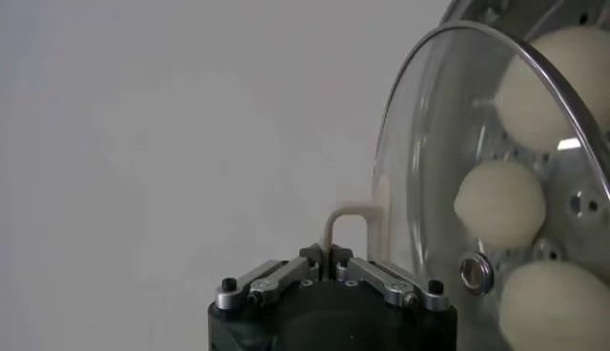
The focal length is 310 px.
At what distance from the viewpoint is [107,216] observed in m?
0.558

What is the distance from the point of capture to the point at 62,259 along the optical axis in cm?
56.0

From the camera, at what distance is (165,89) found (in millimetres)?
553

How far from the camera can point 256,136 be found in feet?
1.839

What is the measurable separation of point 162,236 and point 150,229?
0.99 inches

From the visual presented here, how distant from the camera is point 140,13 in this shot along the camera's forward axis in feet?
1.799

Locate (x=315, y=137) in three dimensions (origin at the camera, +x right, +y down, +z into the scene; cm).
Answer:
(1.7, -7.0, 56.6)

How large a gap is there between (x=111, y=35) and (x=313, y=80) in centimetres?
36.5

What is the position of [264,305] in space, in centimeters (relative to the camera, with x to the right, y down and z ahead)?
(-2.0, 6.1, 14.9)

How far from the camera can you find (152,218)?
0.559 meters

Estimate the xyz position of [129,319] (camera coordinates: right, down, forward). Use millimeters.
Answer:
(-321, 257, 562)

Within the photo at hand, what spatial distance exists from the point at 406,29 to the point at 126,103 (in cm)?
52.4

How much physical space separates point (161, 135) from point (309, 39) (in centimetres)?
31.5

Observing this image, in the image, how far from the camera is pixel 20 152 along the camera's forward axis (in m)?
0.550

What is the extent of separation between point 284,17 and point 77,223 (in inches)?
20.64

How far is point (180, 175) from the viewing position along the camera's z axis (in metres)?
0.558

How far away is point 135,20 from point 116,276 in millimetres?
456

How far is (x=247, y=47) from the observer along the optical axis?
55.8 cm
